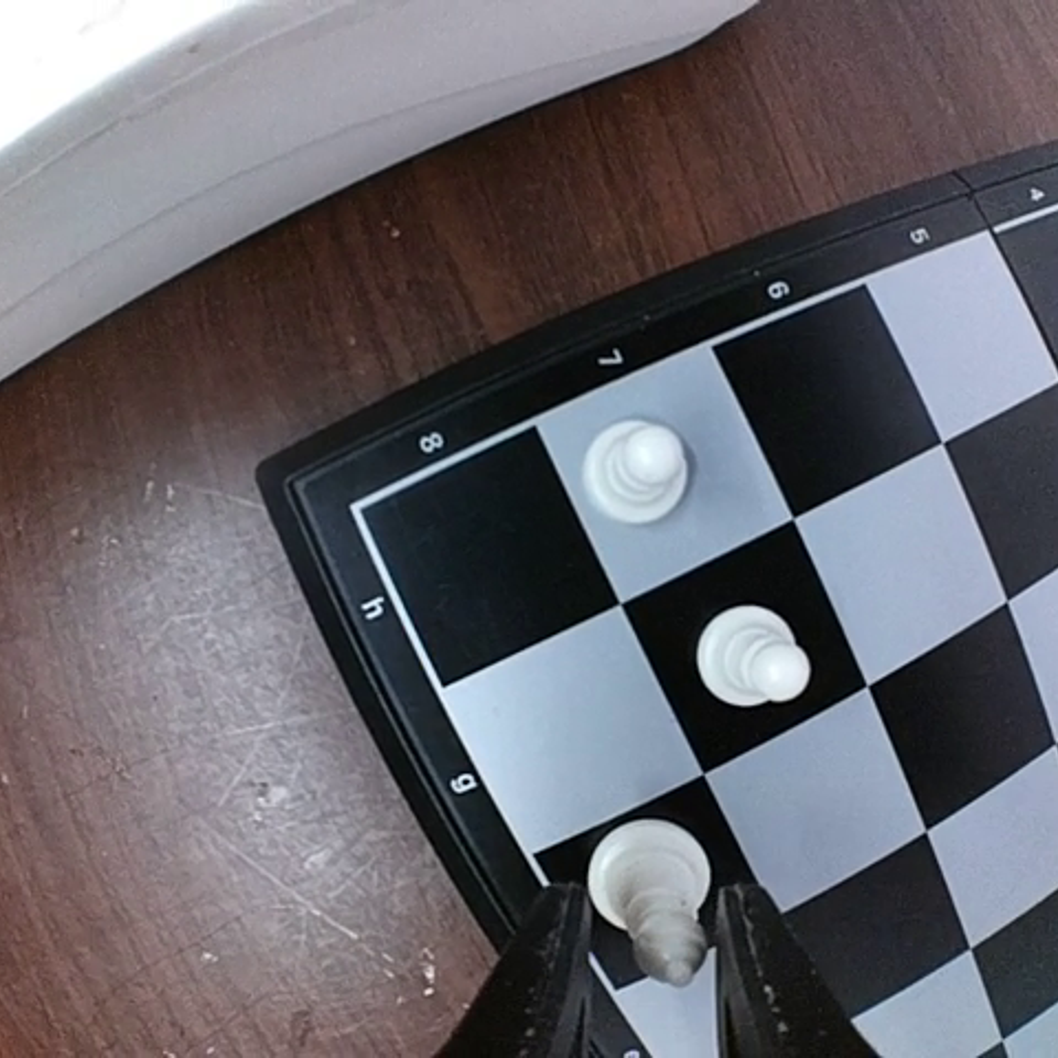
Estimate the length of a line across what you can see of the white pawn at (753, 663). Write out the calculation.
True size ≈ 1.5 cm
Edges: (753, 607), (753, 704)
Size in the image = 704 - 607 = 97 px
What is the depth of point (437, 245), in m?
0.133
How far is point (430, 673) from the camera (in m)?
0.114
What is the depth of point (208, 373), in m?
0.127
